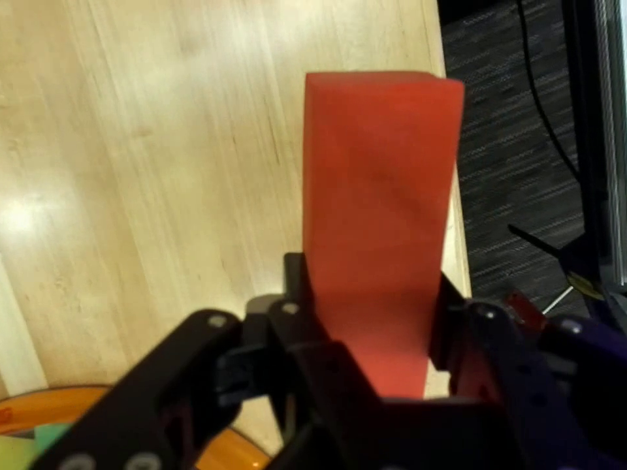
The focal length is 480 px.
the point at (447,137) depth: 12.5 cm
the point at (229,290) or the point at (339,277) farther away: the point at (229,290)
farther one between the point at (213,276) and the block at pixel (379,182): the point at (213,276)
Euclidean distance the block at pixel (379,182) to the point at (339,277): 3.0 cm
